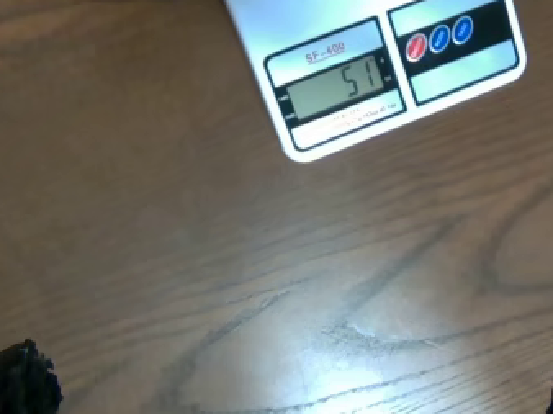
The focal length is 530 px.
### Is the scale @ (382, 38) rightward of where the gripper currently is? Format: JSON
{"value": true}

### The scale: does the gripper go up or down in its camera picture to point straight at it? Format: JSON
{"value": "up"}

